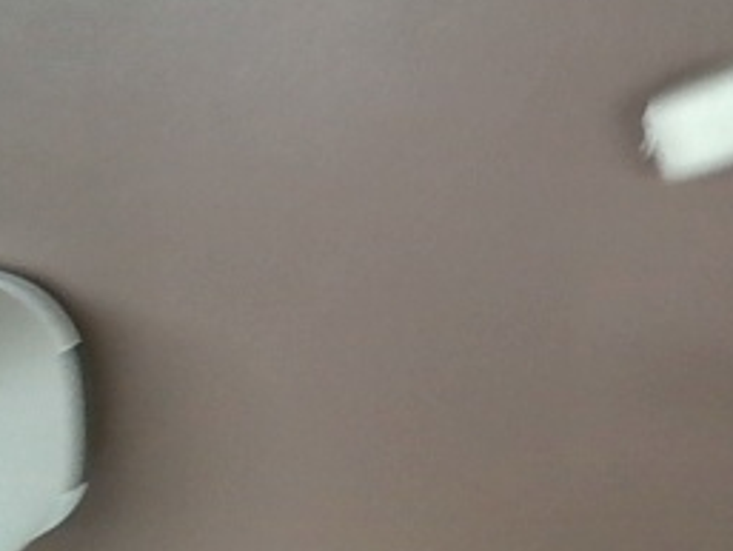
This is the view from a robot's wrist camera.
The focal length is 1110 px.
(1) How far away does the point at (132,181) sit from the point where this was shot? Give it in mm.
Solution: 535 mm
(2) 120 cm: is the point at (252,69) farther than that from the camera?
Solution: No
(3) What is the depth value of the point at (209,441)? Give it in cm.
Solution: 55.3 cm
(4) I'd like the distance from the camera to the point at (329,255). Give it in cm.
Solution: 52.4 cm
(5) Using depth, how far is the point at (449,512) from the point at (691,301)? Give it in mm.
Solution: 157 mm
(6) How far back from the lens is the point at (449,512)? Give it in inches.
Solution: 21.2 in
